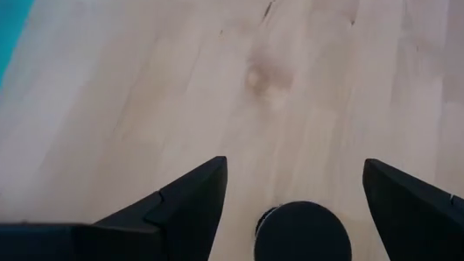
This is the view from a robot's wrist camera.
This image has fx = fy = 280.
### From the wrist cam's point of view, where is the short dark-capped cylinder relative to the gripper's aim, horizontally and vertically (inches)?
right 0.2, down 1.7

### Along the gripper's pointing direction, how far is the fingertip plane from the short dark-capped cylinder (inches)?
0.4

